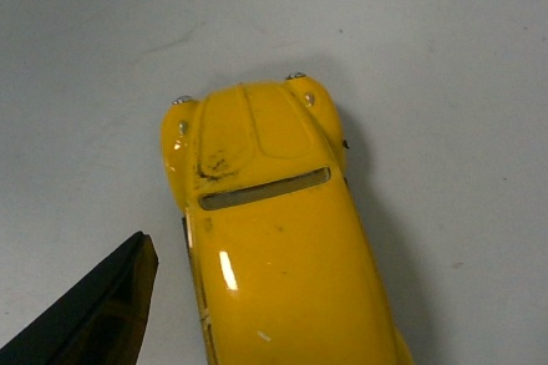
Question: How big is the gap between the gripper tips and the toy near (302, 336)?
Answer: 21 mm

